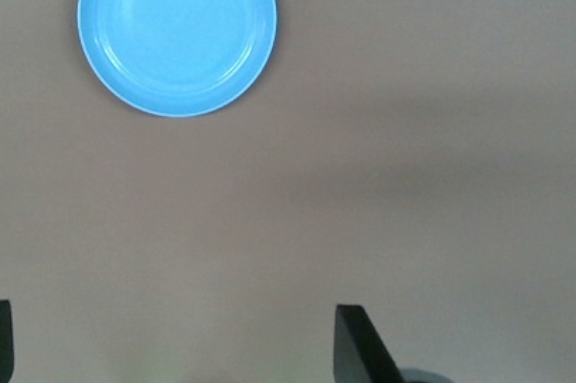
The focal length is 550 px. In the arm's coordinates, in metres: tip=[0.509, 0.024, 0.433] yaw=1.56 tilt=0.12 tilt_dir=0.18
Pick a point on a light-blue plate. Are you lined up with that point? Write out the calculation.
Light-blue plate: pixel (177, 7)
Going straight down, the gripper lands at: (190, 76)
Error right in the image ≈ -0.012 m
Error up in the image ≈ 0.073 m
Image right, in the arm's axes = (cos(yaw), sin(yaw)) = (cos(1.56), sin(1.56)) = (0.011, 1.000)
Image up, in the arm's axes = (-sin(yaw), cos(yaw)) = (-1.000, 0.011)
Move = error right × image right + error up × image up = -0.012 × (0.011, 1.000) + 0.073 × (-1.000, 0.011) = (-0.073, -0.011) m
New position = tip + move = (0.509, 0.024) + (-0.073, -0.011) = (0.436, 0.013) m
Length of the move = √((-0.073)² + (-0.011)²) = 0.074 m
Lined up (within 0.02 m)? 0.074 ≥ 0.02, so no
